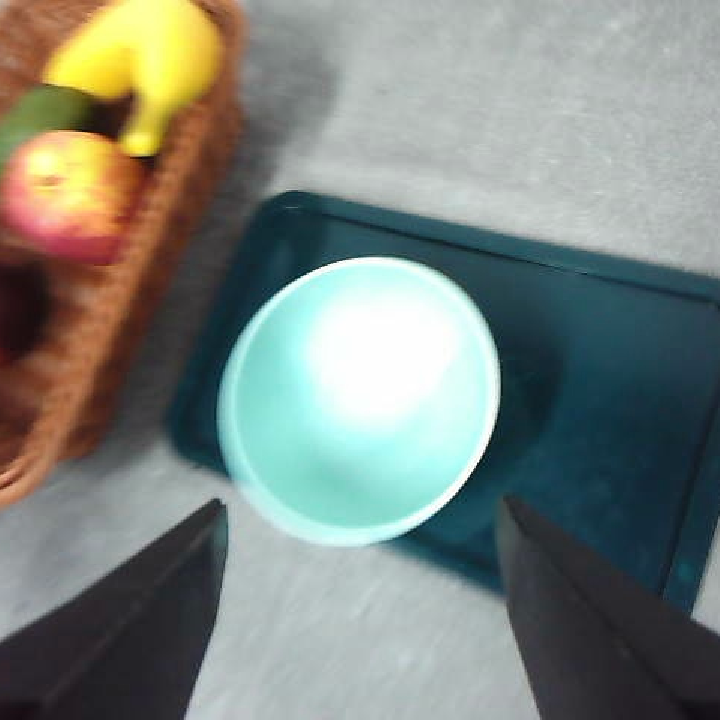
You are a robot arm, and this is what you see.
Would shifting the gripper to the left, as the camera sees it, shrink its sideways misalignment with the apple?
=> yes
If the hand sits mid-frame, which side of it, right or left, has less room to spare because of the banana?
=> left
